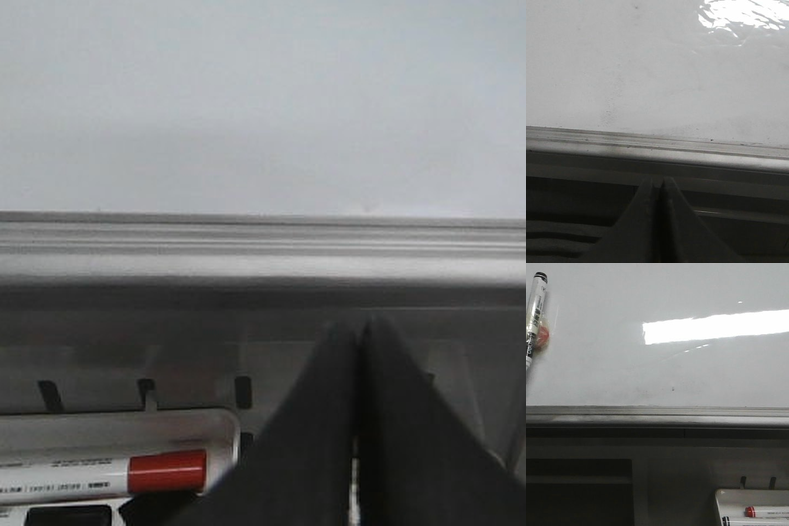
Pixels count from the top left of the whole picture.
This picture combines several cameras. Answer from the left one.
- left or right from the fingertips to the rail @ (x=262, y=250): Left
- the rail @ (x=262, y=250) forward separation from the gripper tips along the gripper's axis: 7.7 centimeters
